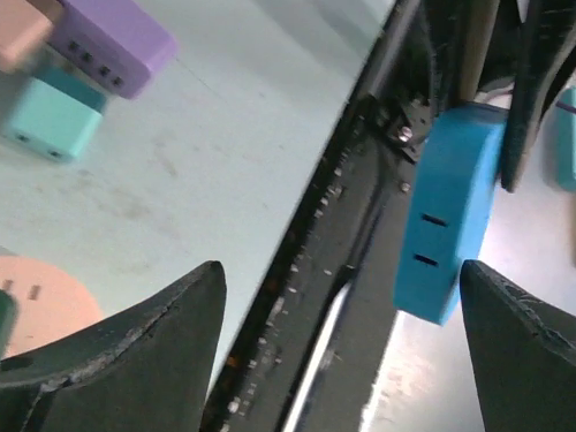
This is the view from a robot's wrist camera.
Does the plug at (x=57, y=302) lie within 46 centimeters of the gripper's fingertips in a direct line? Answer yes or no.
yes

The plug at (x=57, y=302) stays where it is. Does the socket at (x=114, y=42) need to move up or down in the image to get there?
down

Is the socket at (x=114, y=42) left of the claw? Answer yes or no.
yes

